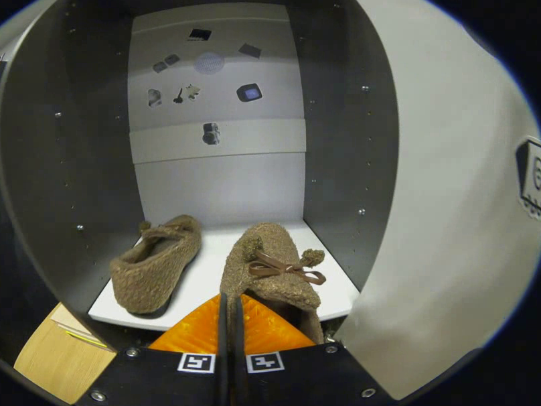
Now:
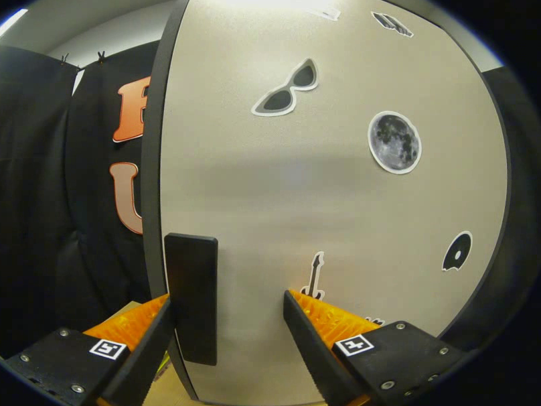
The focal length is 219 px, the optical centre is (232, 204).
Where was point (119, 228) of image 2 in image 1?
hidden
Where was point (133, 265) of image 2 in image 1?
hidden
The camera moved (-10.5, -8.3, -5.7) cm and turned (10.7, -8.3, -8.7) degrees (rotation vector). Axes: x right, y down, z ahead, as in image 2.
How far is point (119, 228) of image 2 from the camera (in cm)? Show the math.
Match in image 1: hidden, so can't triangulate
Depth by eye ≈ 71.9 cm
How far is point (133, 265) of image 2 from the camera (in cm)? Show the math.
Match in image 1: hidden, so can't triangulate
Depth by eye ≈ 72.5 cm
